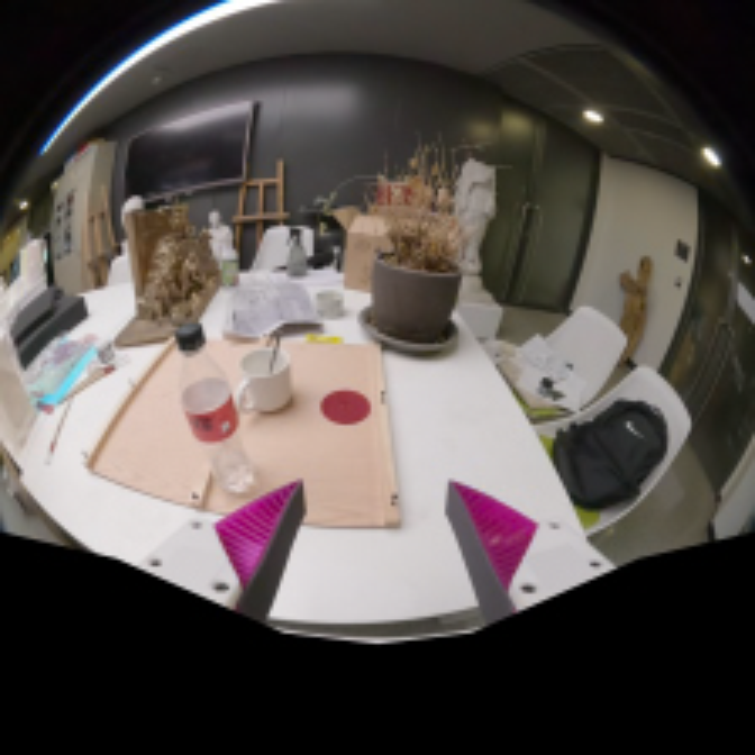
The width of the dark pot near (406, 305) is 193 millimeters.
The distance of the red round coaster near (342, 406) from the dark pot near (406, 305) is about 278 millimeters.
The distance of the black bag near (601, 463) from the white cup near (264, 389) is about 947 millimeters.
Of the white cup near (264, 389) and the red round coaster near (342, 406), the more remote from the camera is the red round coaster.
